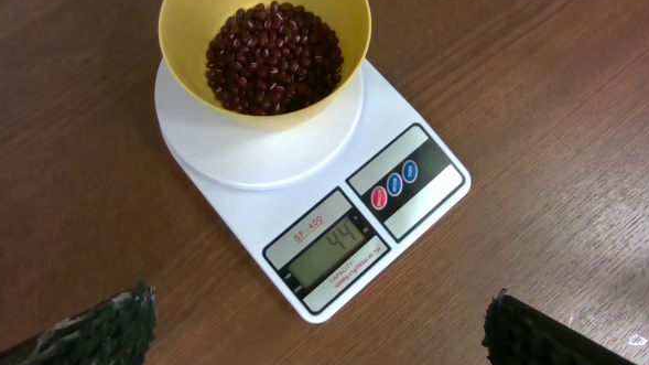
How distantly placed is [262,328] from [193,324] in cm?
4.8

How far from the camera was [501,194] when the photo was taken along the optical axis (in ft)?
0.87

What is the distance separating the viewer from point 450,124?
278 millimetres

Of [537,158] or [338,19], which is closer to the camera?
[338,19]

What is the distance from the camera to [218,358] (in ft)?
0.78

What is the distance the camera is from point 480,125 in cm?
27.8

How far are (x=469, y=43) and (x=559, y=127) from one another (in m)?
0.10

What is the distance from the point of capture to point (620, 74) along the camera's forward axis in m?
0.29

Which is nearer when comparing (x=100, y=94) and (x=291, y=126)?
(x=291, y=126)

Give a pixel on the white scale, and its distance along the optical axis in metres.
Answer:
(337, 195), 0.243 metres

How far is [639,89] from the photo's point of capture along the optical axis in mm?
286

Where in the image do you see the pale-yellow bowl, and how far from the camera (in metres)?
(264, 52), 0.233 metres

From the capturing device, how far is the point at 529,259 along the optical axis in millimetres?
255

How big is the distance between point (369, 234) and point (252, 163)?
91mm

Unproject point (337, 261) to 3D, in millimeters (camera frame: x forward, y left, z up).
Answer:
(237, -9, -53)

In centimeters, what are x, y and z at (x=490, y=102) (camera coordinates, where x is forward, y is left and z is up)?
(28.3, -13.2, 6.4)

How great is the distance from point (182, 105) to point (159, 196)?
0.07 metres

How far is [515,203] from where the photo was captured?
264 millimetres

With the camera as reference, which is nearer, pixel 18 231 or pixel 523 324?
pixel 523 324
